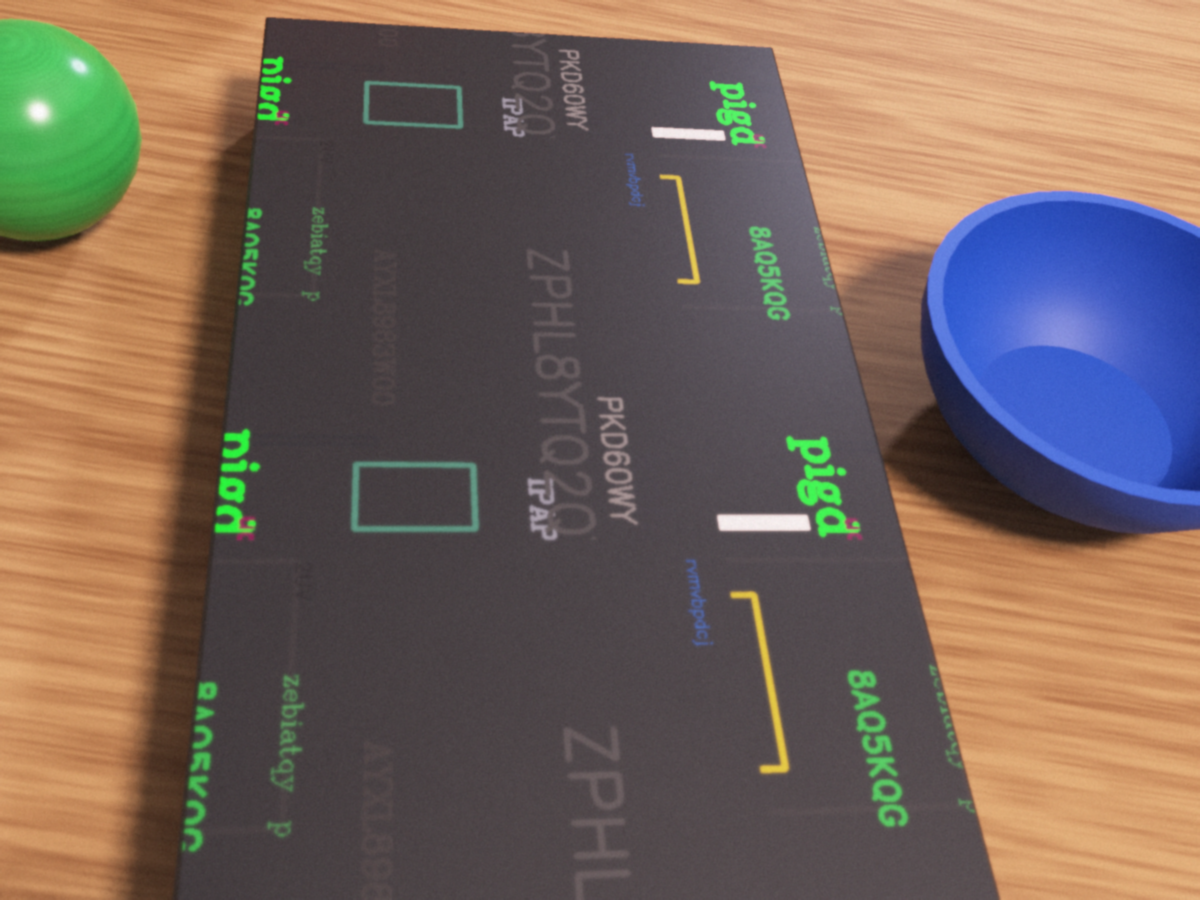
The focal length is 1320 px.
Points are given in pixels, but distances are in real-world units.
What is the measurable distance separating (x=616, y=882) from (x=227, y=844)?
0.053 meters

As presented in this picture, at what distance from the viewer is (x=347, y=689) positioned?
194 millimetres

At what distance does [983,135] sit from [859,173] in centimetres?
4.1

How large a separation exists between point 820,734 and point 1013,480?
0.074 metres

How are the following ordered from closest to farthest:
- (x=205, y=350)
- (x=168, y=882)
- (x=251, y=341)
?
(x=168, y=882) → (x=251, y=341) → (x=205, y=350)

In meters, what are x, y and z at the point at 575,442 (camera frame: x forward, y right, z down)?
(0.228, -0.004, -0.001)

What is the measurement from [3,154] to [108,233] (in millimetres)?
36

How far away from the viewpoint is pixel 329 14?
0.334m

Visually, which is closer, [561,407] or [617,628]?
[617,628]

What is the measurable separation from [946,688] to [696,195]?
10.9 cm

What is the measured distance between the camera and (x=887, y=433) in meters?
0.274

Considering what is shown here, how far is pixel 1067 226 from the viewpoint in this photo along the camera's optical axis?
28.4cm

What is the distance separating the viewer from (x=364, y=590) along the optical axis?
8.06 inches

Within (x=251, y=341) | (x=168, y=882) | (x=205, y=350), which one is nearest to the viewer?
(x=168, y=882)

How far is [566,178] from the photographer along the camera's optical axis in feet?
0.881

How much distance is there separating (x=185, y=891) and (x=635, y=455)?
3.90 inches

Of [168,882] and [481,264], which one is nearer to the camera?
[168,882]

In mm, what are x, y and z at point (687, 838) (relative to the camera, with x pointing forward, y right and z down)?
(187, 12, 55)

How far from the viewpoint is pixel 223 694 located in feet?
0.627

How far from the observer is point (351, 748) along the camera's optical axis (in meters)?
0.189

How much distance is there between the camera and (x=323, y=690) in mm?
194

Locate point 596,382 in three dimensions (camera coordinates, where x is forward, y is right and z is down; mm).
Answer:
(236, -1, -12)
